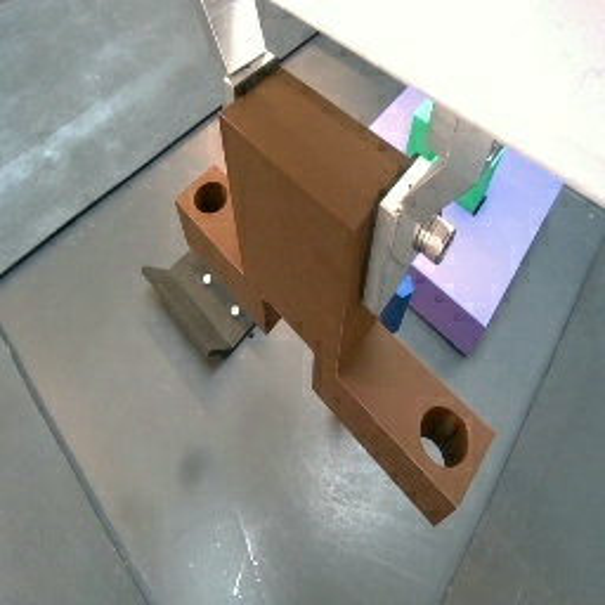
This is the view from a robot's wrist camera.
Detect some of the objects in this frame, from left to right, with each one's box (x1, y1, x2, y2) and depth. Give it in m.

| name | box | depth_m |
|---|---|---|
| purple block | [371, 90, 562, 354] | 0.388 |
| blue plastic part | [380, 274, 414, 333] | 0.362 |
| green plastic part | [406, 99, 503, 215] | 0.448 |

